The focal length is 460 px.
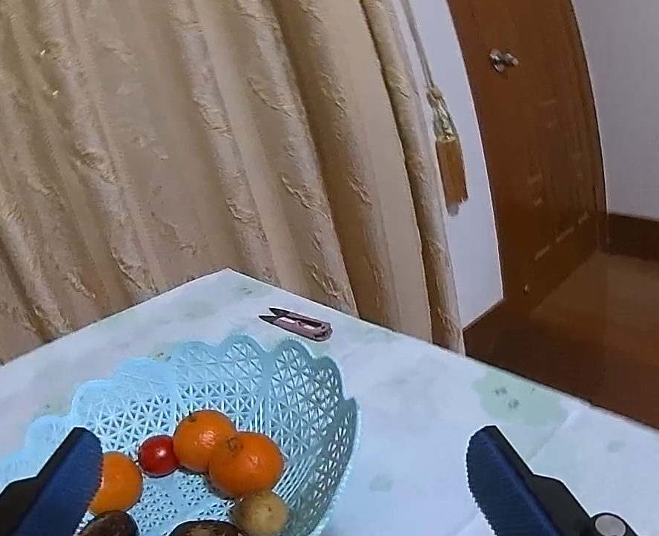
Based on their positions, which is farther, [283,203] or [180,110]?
[283,203]

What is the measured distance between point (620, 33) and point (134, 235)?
2.170 m

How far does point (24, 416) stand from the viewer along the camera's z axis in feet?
1.179

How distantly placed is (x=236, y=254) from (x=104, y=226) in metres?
0.267

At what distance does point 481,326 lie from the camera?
4.878ft

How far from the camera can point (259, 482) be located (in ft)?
0.684

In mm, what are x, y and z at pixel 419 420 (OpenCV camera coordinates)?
(55, 89, 257)

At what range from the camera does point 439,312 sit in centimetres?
107.1

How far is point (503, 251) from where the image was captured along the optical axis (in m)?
1.506

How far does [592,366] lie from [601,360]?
5.5 centimetres

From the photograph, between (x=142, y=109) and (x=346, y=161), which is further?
(x=346, y=161)

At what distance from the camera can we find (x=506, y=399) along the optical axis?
0.251m

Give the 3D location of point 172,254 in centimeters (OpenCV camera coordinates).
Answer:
(-29.6, -2.9, 82.8)

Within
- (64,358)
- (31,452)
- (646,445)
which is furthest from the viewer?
(64,358)

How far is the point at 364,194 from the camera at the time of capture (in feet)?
3.028

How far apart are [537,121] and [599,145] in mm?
671

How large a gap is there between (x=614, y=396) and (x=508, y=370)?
0.390 meters

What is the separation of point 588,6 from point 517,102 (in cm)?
89.2

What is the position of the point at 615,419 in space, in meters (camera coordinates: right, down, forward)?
(0.162, 0.079, 0.208)

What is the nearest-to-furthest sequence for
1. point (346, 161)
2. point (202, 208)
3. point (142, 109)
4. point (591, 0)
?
point (142, 109)
point (202, 208)
point (346, 161)
point (591, 0)

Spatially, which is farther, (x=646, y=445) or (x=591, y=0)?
(x=591, y=0)

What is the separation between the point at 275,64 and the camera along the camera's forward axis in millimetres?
788

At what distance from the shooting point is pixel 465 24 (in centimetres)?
126.2
